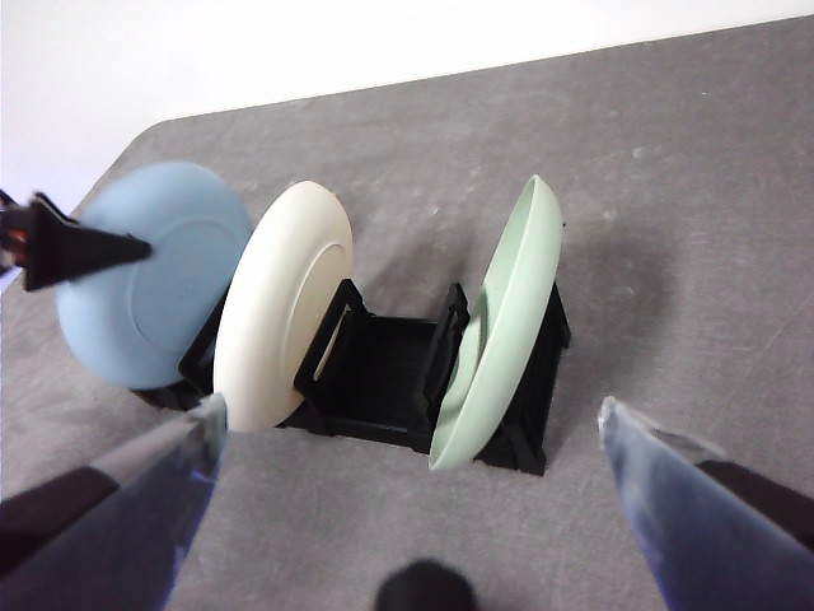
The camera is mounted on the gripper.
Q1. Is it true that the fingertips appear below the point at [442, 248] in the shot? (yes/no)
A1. yes

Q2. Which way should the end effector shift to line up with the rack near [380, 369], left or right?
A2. left

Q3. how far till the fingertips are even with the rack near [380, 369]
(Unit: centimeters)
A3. approx. 33.1 centimeters

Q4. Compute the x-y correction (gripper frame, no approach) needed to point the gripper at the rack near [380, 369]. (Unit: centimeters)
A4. left 3.1 centimeters, then down 16.3 centimeters

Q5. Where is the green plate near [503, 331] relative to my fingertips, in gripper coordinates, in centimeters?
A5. right 4.1 centimeters, then down 3.8 centimeters, then forward 13.2 centimeters

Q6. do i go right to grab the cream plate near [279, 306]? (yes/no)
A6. no

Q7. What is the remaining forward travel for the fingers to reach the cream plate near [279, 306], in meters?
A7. approx. 0.212 meters

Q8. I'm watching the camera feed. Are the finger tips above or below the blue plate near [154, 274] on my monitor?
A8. below

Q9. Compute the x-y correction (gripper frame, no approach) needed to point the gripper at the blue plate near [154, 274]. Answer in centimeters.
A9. left 19.6 centimeters, then down 6.3 centimeters

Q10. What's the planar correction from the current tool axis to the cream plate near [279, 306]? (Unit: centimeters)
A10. left 8.4 centimeters, then down 5.6 centimeters

